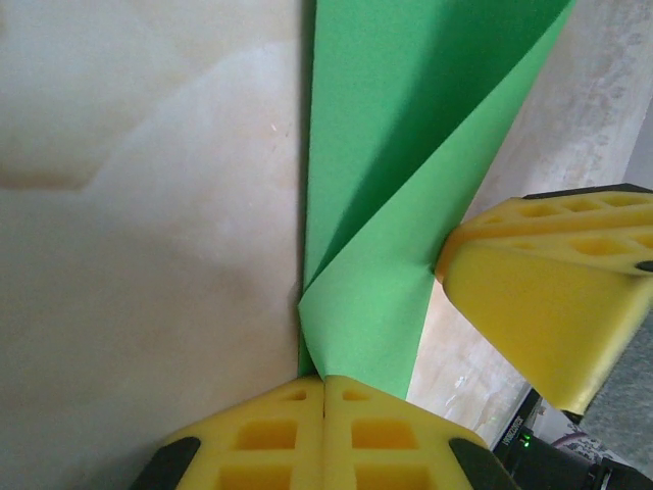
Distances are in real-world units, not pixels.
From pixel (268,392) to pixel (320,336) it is 15 millimetres.
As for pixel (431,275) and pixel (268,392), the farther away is pixel (431,275).
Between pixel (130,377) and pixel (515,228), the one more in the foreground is pixel (130,377).
